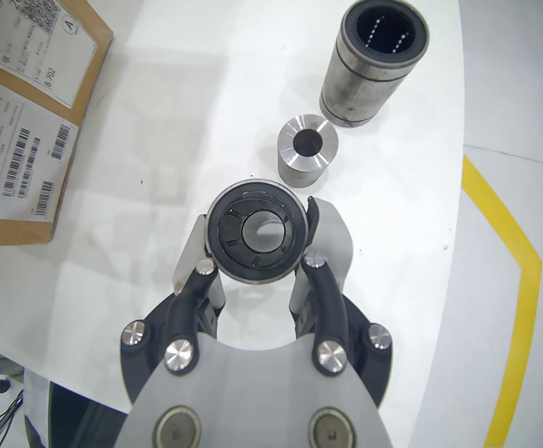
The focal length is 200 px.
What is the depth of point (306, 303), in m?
0.08
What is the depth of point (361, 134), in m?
0.17
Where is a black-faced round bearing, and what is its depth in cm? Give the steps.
Position in the image: (237, 255)
Endpoints: (256, 179), (256, 284)
Size in pixels = 284 - 179 = 105 px
True size ≈ 5.1 cm
Depth = focal length × true size / size in pixels = 200 × 5.1 / 105 = 9.7 cm
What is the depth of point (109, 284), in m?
0.18
